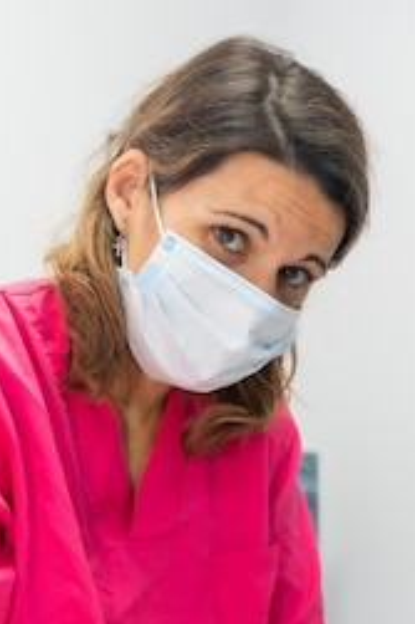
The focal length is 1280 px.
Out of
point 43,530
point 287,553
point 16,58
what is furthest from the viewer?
point 16,58

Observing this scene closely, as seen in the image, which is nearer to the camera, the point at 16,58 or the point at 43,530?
the point at 43,530

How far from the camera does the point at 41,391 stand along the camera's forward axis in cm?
135

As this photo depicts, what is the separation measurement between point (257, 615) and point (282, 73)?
0.64 meters

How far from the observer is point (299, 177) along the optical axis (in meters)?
1.38

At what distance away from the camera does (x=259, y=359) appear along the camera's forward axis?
1.47 metres

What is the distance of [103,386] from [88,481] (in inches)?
4.1

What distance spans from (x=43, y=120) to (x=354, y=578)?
49.4 inches

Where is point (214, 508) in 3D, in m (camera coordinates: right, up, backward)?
(0.01, -0.24, -1.54)

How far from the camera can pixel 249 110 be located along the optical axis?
1.39 metres

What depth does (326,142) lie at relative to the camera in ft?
4.59

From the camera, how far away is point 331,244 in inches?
57.3

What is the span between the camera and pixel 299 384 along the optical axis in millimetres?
3160

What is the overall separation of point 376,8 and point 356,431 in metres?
1.01

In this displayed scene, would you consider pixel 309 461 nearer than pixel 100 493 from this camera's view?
No

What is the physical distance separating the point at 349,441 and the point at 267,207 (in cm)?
177

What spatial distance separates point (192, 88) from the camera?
144 cm

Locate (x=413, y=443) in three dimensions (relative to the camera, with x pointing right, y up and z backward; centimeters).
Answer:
(48, -30, -295)

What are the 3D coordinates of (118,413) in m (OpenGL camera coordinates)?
(-0.10, -0.11, -1.45)

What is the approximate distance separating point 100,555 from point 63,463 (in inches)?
4.6

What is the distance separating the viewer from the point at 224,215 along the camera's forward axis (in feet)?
4.52

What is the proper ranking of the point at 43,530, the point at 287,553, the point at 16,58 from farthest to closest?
the point at 16,58
the point at 287,553
the point at 43,530
